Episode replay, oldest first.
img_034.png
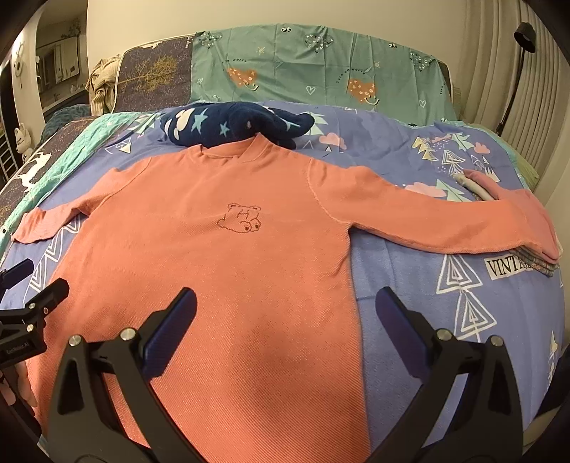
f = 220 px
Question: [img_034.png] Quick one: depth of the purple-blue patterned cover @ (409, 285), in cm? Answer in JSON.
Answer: {"estimate_cm": 20.6}

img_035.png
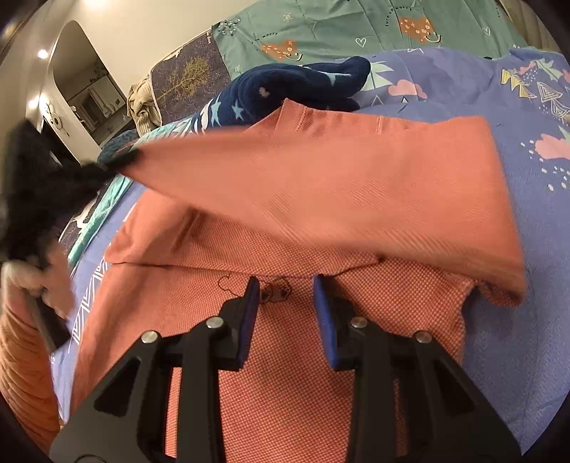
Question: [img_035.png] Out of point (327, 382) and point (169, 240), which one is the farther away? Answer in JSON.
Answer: {"estimate": "point (169, 240)"}

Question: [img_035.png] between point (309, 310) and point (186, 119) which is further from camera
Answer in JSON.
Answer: {"estimate": "point (186, 119)"}

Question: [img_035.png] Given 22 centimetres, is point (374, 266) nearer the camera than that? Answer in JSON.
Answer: {"estimate": true}

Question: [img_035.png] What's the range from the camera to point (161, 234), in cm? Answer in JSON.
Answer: {"estimate_cm": 20.8}

